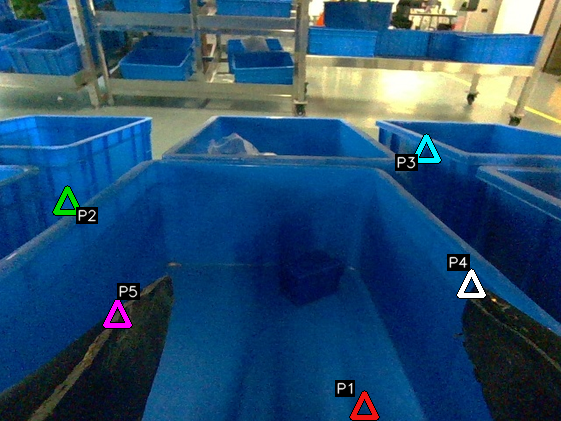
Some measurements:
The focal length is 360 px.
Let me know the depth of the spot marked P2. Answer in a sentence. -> The spot marked P2 has a depth from the camera of 56.9 cm.
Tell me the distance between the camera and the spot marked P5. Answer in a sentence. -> The depth at the spot marked P5 is 8.0 cm.
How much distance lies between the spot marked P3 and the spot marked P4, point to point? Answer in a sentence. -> The direct distance between the spot marked P3 and the spot marked P4 works out to 45.7 cm.
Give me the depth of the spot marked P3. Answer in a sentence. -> The spot marked P3 is at a depth of 64.7 cm.
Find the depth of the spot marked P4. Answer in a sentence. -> The distance between the lens and the spot marked P4 is 24.4 cm.
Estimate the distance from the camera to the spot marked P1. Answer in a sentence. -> The spot marked P1 has a depth from the camera of 32.1 cm.
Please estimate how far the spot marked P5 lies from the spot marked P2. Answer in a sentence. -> Taking depth into account, the spot marked P5 and the spot marked P2 are 58.9 cm apart.
